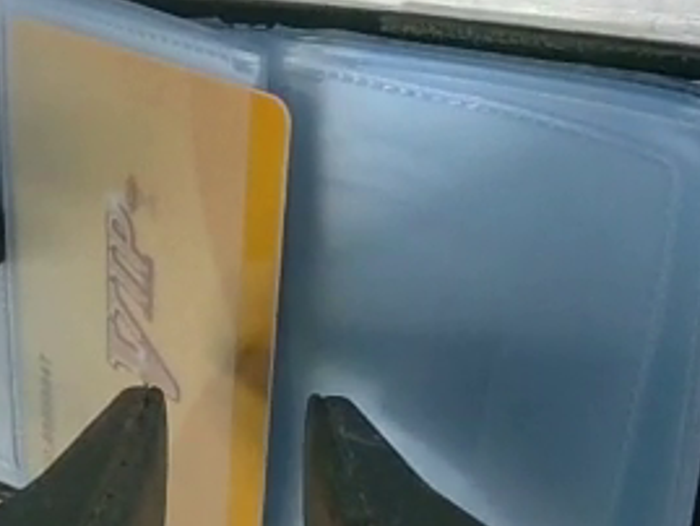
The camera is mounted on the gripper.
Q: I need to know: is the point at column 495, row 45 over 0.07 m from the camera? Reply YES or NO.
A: YES
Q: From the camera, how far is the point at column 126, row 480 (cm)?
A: Approx. 10.6 cm
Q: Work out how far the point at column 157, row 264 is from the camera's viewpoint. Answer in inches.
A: Approx. 6.6 in
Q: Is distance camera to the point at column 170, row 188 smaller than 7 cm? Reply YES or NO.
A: NO
